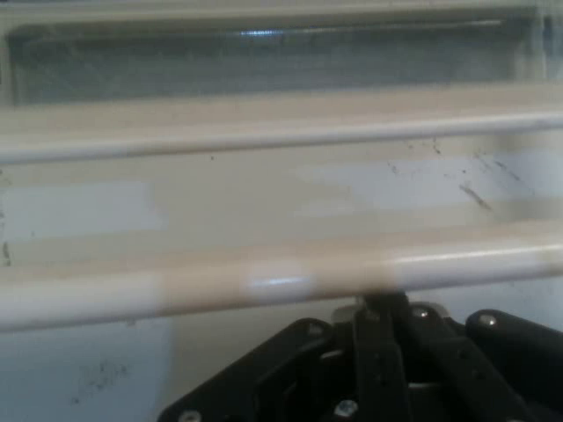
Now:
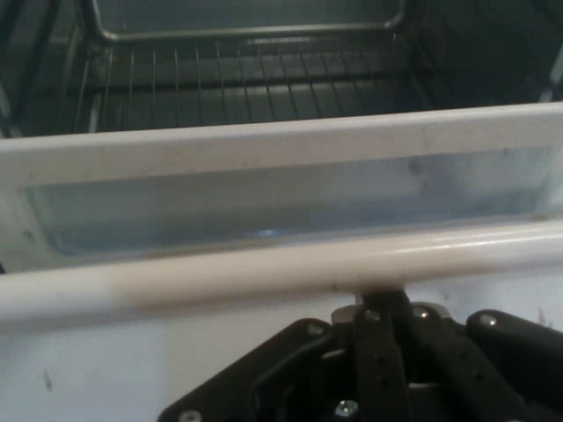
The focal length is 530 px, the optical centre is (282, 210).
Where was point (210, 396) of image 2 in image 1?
on the gripper
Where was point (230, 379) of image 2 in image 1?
on the gripper
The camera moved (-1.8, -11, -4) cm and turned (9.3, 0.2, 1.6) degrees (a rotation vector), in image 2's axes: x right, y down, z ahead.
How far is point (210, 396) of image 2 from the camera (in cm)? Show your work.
Match in image 1: it moves with the camera, so can't triangulate
Depth ≈ 10.7 cm
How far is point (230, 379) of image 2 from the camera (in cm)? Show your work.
Match in image 1: it moves with the camera, so can't triangulate
Depth ≈ 11.2 cm
